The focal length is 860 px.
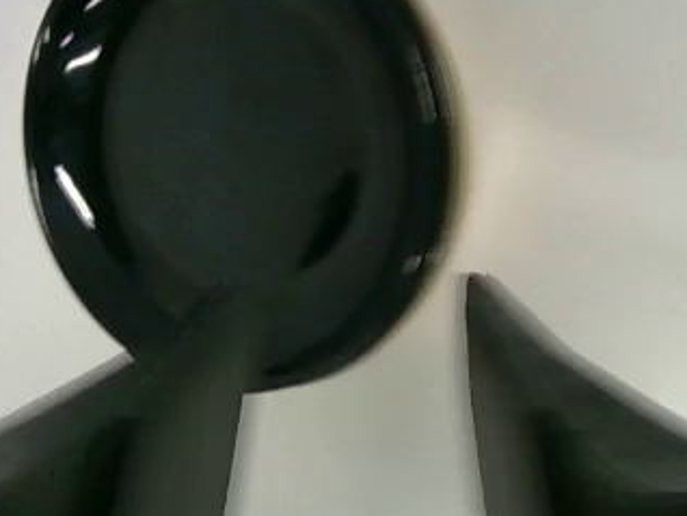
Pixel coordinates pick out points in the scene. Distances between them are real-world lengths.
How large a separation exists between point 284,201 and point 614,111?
10.6 centimetres

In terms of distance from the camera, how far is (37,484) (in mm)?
68

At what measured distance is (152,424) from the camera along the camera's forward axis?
0.295 ft

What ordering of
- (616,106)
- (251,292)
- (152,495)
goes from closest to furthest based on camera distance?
(152,495) → (616,106) → (251,292)

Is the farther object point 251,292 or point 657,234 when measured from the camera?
point 251,292

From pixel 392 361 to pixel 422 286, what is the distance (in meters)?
0.03

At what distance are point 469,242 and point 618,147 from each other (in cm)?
5.6

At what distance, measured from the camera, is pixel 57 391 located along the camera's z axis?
35.3 cm

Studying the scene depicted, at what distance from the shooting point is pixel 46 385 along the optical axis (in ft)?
1.17

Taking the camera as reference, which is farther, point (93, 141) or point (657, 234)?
point (93, 141)

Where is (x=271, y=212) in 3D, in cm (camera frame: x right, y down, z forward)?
(-2.3, -1.5, 27.4)

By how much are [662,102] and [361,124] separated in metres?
0.09

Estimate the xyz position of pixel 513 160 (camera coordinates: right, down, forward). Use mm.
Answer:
(54, -31, 266)

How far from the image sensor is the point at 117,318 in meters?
0.30

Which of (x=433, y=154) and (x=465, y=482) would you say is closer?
(x=433, y=154)

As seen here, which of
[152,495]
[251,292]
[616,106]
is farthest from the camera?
[251,292]

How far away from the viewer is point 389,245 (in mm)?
259

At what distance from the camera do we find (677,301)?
25.2cm

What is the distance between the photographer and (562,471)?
0.07 meters

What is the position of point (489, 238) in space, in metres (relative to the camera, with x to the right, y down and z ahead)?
(0.047, -0.006, 0.273)

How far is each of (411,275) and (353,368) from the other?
0.05m

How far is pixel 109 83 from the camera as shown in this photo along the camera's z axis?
291 millimetres

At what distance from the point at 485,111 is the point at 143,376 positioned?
0.19 metres
